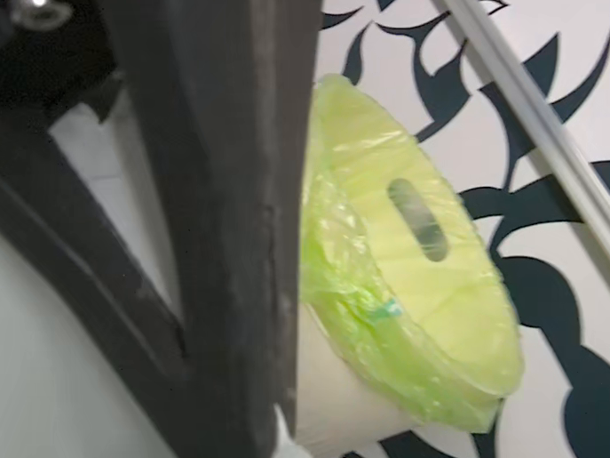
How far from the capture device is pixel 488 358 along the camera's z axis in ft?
1.710

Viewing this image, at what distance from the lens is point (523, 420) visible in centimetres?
65.1

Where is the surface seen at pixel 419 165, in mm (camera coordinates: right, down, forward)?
(112, -61, 599)

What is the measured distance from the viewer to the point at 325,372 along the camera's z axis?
0.406 meters

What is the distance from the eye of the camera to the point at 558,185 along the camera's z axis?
25.42 inches

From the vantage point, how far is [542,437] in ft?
2.093

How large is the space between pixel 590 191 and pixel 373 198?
0.216m

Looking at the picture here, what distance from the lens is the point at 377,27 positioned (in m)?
0.795

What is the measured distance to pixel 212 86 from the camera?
0.065 m

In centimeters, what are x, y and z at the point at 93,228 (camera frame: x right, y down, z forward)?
(-3.0, 0.0, 8.4)

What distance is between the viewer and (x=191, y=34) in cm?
6.2

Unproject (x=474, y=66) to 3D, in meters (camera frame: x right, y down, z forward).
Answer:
(0.201, -0.184, 0.711)

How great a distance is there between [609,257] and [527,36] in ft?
0.794

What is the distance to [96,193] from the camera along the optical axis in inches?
3.43

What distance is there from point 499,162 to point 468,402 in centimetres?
35.8
